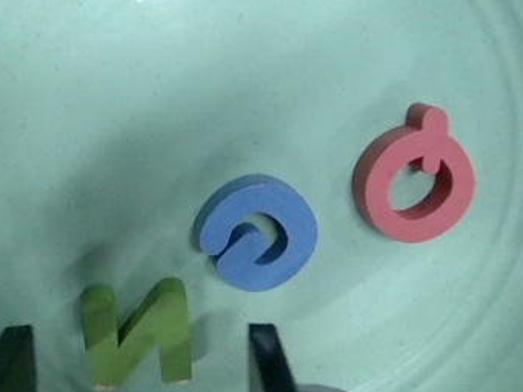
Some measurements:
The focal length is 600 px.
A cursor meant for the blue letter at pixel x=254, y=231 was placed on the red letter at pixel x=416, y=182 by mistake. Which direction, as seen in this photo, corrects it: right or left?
left
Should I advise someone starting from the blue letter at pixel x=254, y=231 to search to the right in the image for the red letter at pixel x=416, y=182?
yes
